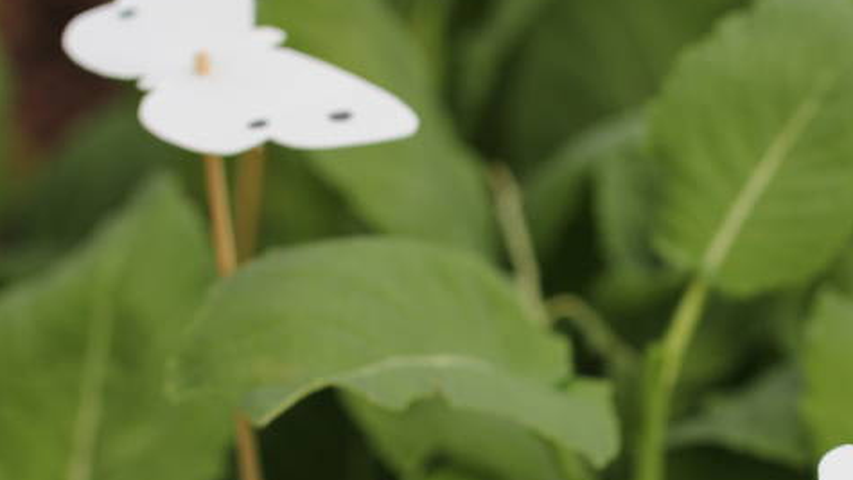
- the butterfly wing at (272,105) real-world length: 4.2 cm.
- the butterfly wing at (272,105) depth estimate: 43.0 cm.
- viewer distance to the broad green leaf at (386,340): 45.4 cm.
